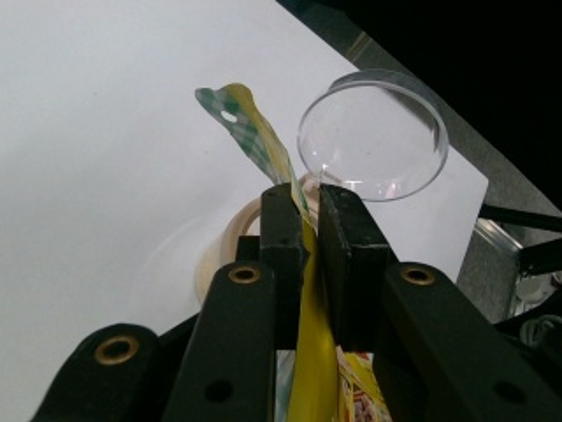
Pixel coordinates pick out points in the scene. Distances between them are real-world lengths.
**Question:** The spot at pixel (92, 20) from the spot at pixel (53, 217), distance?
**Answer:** Close to 18.6cm.

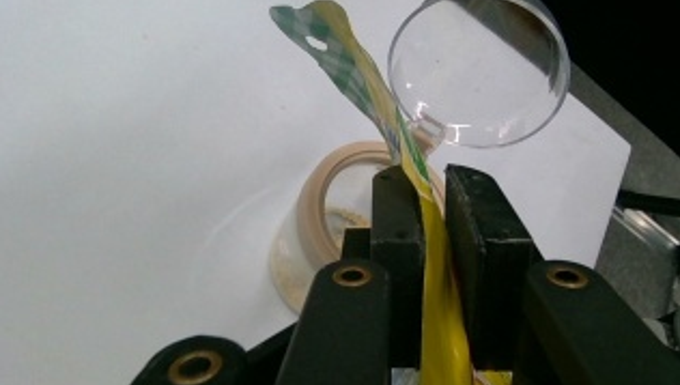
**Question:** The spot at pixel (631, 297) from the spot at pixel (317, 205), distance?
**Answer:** Close to 135.4cm.

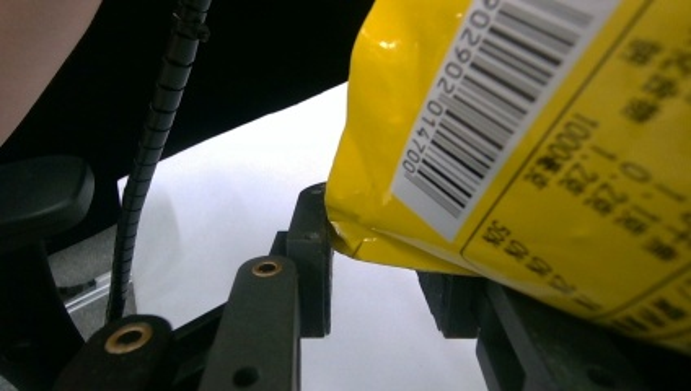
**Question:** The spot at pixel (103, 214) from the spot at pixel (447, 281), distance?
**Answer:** Close to 122.8cm.

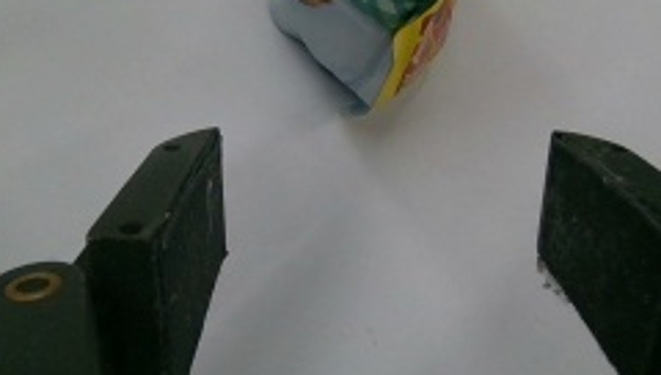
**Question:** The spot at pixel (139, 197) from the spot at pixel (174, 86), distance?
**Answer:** Close to 10.8cm.

